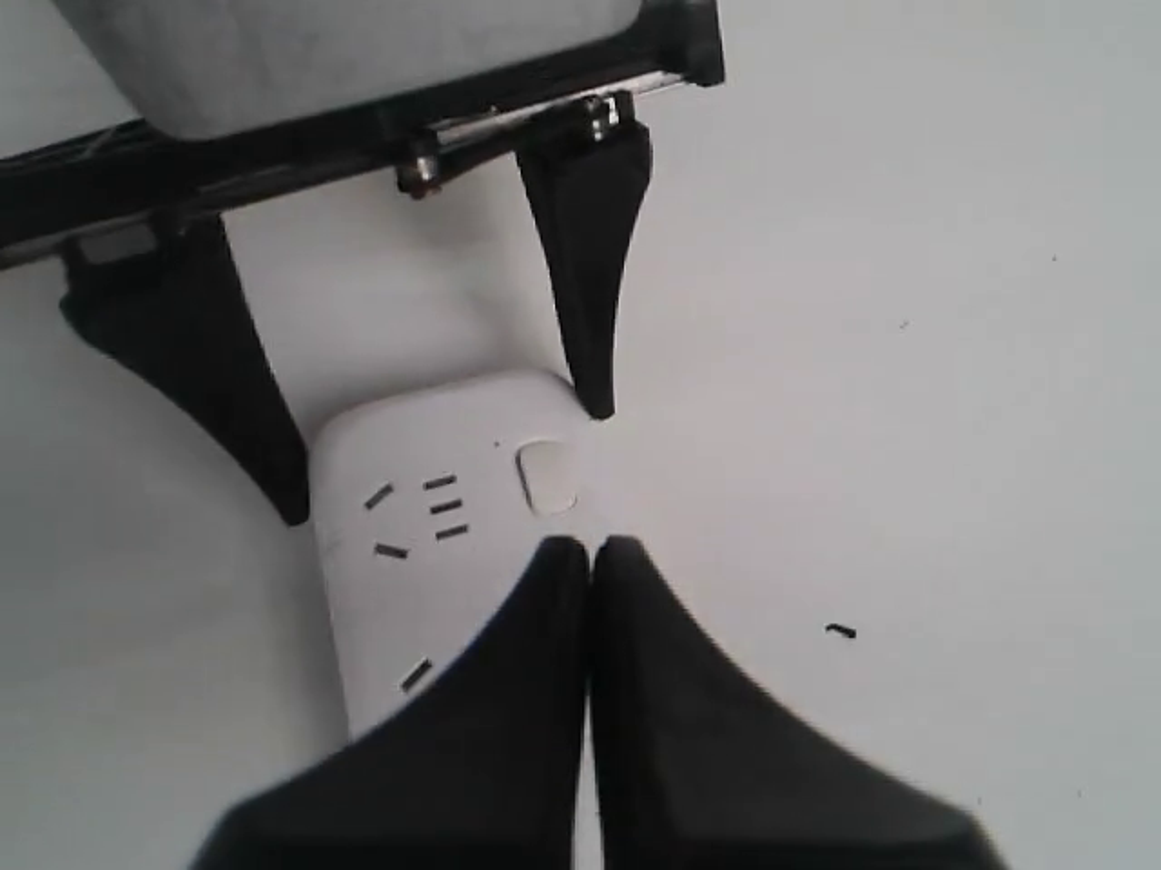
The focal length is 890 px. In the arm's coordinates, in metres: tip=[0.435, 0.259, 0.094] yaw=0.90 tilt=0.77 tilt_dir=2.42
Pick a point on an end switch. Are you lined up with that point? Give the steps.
End switch: at (545, 477)
Where the gripper would land, going straight down: (548, 712)
Error right in the image ≈ -0.004 m
Error up in the image ≈ 0.053 m
Image right, in the arm's axes = (cos(yaw), sin(yaw)) = (cos(0.90), sin(0.90)) = (0.622, 0.783)
Image up, in the arm's axes = (-sin(yaw), cos(yaw)) = (-0.783, 0.622)
Move = error right × image right + error up × image up = -0.004 × (0.622, 0.783) + 0.053 × (-0.783, 0.622) = (-0.044, 0.030) m
New position = tip + move = (0.435, 0.259) + (-0.044, 0.030) = (0.391, 0.289) m
Distance to move = √((-0.044)² + 0.030²) = 0.053 m
Lined up (within 0.02 m)? 0.053 ≥ 0.02, so no
